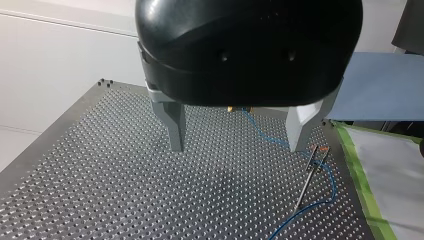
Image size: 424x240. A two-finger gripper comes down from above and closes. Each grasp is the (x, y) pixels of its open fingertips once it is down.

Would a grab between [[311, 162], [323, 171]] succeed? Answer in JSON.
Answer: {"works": true}

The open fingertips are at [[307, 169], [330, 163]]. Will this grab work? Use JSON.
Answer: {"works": true}

